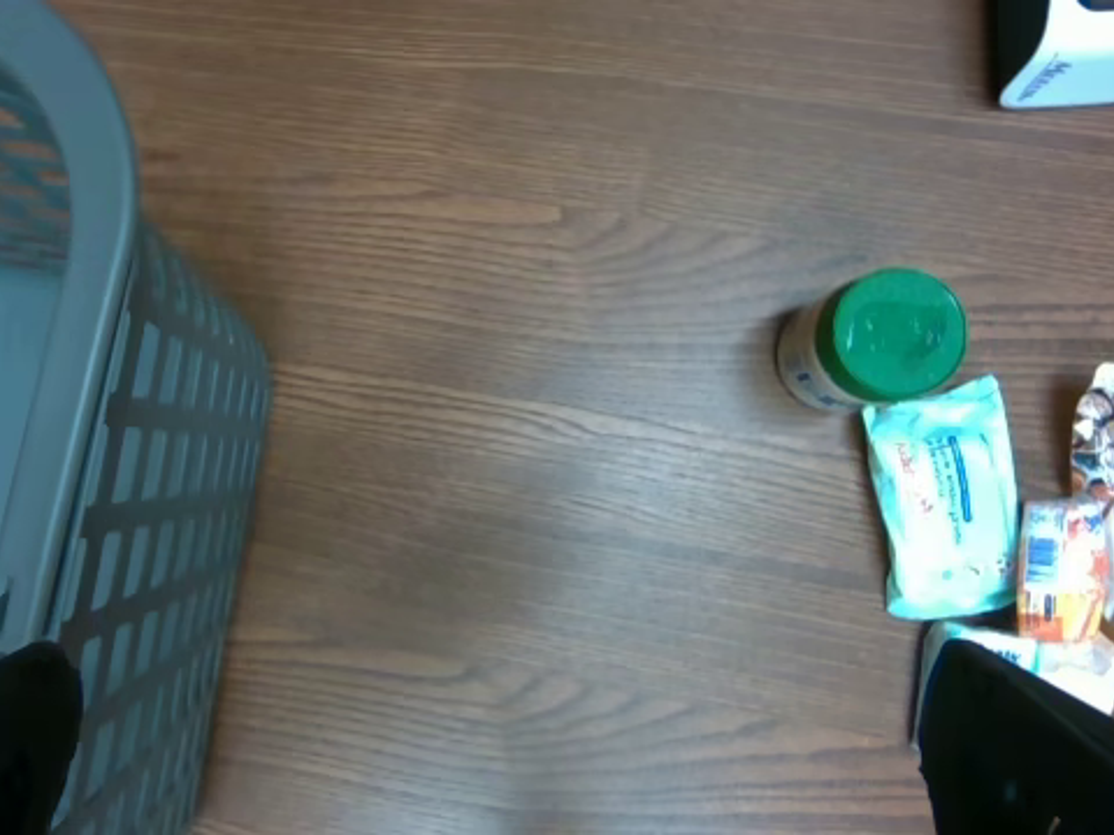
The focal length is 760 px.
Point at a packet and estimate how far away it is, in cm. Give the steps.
Location: (938, 437)
Endpoints: (879, 507), (1015, 491)
Size in the image = sqrt((1015 - 879)**2 + (507 - 491)**2) = 137 px
Actual size ~ 7.4 cm
Depth = focal length * actual size / size in the image = 760 * 7.4 / 137 = 41.1 cm
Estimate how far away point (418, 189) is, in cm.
47.6
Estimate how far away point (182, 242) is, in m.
0.482
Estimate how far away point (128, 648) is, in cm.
28.1
